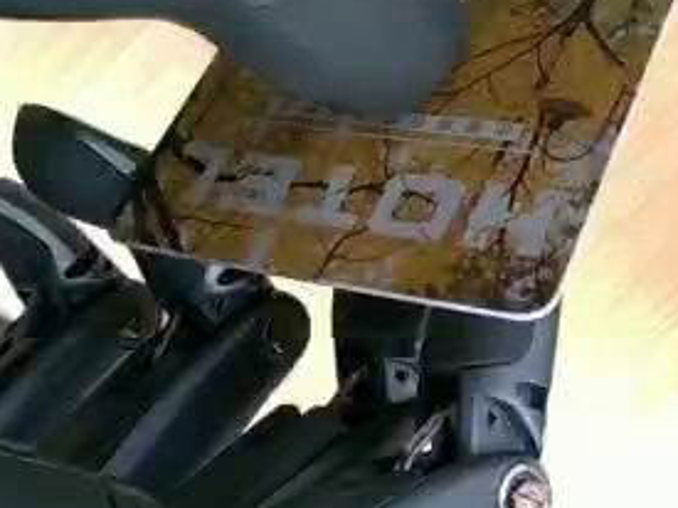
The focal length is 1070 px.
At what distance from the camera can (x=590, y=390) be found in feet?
1.31

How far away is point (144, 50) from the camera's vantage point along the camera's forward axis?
257 mm

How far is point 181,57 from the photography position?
262 millimetres

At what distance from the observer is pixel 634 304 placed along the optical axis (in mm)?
376

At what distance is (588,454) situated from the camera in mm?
425

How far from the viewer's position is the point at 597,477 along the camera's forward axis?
1.436ft
